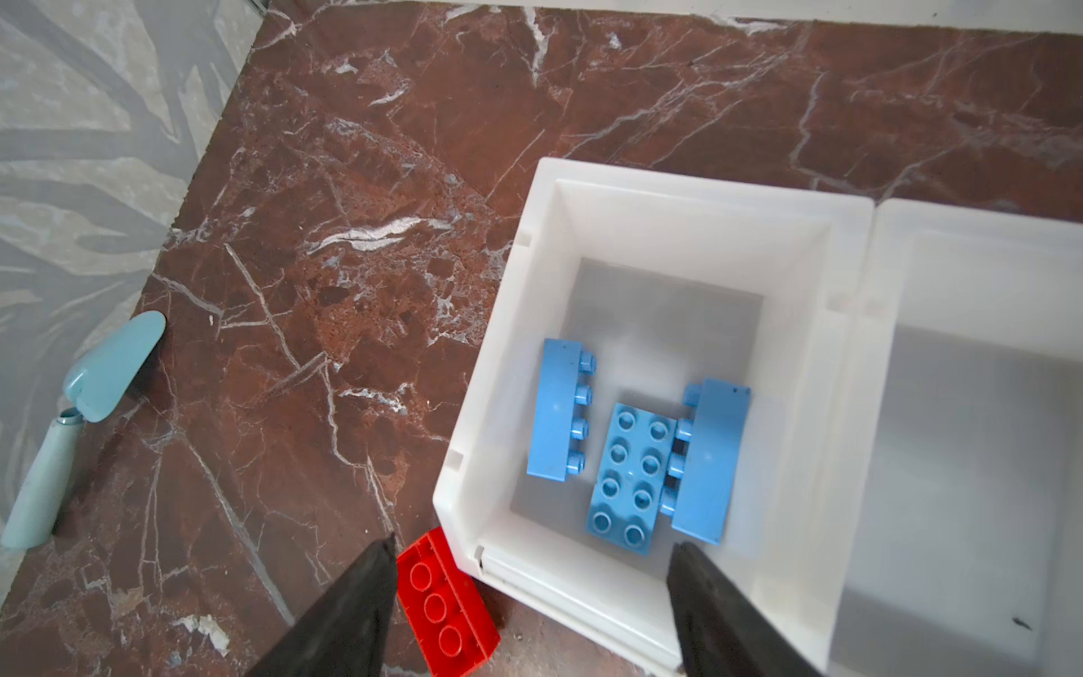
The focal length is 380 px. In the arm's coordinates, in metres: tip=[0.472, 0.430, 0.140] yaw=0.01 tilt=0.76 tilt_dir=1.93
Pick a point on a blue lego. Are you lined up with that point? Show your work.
Blue lego: at (558, 459)
Spot straight below the gripper: (588, 497)
Error right in the image: about -0.010 m
Error up in the image: about 0.019 m
Image right, in the arm's axes = (cos(yaw), sin(yaw)) = (cos(0.01), sin(0.01)) = (1.000, 0.010)
Image up, in the arm's axes = (-sin(yaw), cos(yaw)) = (-0.010, 1.000)
Move = error right * image right + error up * image up = -0.010 * (1.000, 0.010) + 0.019 * (-0.010, 1.000) = (-0.010, 0.019) m
Goal = tip + move = (0.472, 0.430) + (-0.010, 0.019) = (0.462, 0.449) m
Distance to move = sqrt((-0.010)^2 + 0.019^2) = 0.021 m
Lined up (within 0.02 m)? 0.021 >= 0.02, so no
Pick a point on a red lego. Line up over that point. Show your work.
Red lego: at (453, 626)
Spot straight below the gripper: (588, 497)
Error right in the image: about -0.071 m
Error up in the image: about -0.059 m
Image right, in the arm's axes = (cos(yaw), sin(yaw)) = (cos(0.01), sin(0.01)) = (1.000, 0.010)
Image up, in the arm's axes = (-sin(yaw), cos(yaw)) = (-0.010, 1.000)
Move = error right * image right + error up * image up = -0.071 * (1.000, 0.010) + (-0.059) * (-0.010, 1.000) = (-0.070, -0.060) m
Goal = tip + move = (0.472, 0.430) + (-0.070, -0.060) = (0.402, 0.370) m
Distance to move = sqrt((-0.070)^2 + (-0.060)^2) = 0.092 m
Already lined up (within 0.02 m)? 0.092 >= 0.02, so no
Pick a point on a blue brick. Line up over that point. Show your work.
Blue brick: at (697, 504)
Spot straight below the gripper: (588, 497)
Error right in the image: about 0.049 m
Error up in the image: about 0.003 m
Image right, in the arm's axes = (cos(yaw), sin(yaw)) = (cos(0.01), sin(0.01)) = (1.000, 0.010)
Image up, in the arm's axes = (-sin(yaw), cos(yaw)) = (-0.010, 1.000)
Move = error right * image right + error up * image up = 0.049 * (1.000, 0.010) + 0.003 * (-0.010, 1.000) = (0.049, 0.003) m
Goal = tip + move = (0.472, 0.430) + (0.049, 0.003) = (0.521, 0.433) m
Distance to move = sqrt(0.049^2 + 0.003^2) = 0.049 m
Already lined up (within 0.02 m)? 0.049 >= 0.02, so no
